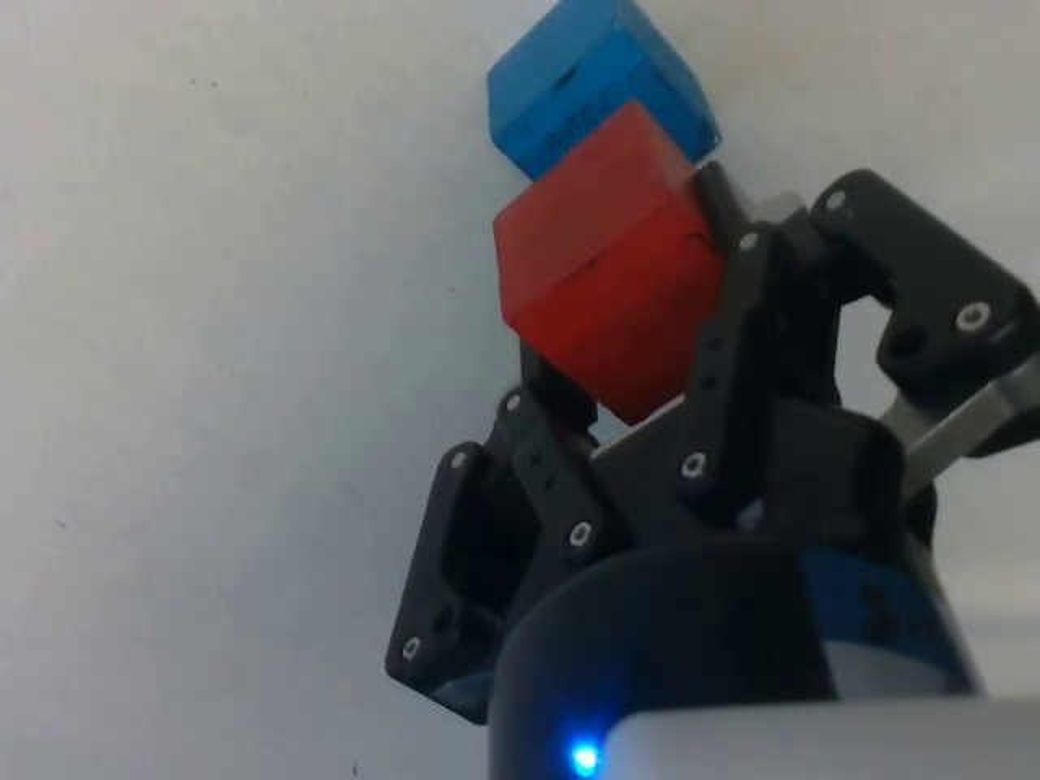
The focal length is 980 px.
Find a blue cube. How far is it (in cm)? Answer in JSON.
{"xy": [593, 57], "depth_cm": 27.3}
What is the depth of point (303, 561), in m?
0.478
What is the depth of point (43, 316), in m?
0.383
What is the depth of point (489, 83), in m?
0.314
